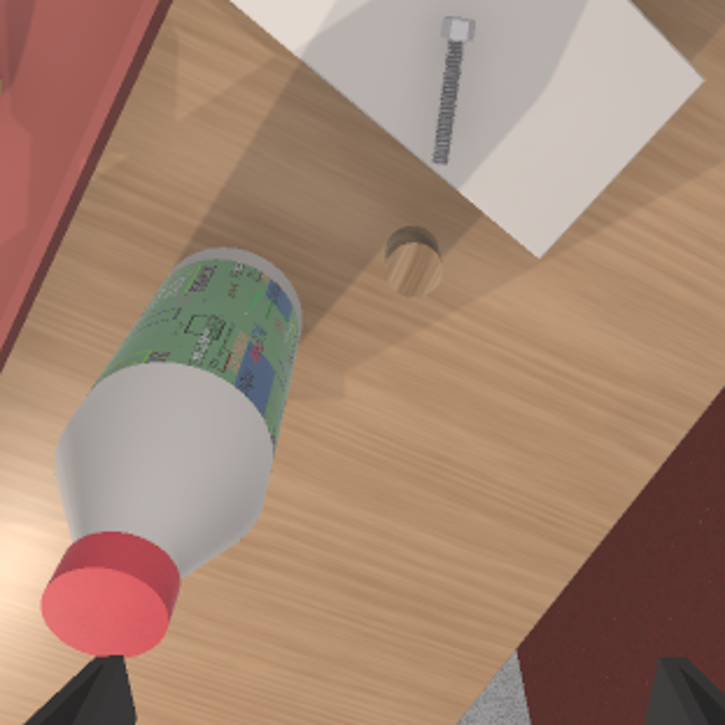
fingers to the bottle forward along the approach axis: 10.3 cm
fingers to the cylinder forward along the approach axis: 22.1 cm
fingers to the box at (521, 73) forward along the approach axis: 20.6 cm
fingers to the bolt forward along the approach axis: 19.9 cm
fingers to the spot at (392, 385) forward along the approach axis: 24.6 cm
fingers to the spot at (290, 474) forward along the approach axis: 24.8 cm
